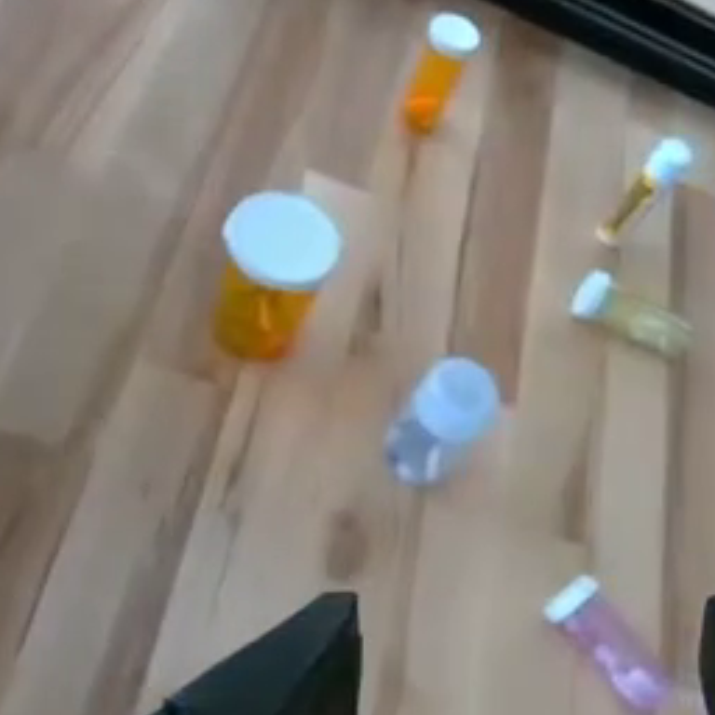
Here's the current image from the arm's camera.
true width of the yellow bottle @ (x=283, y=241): 40 mm
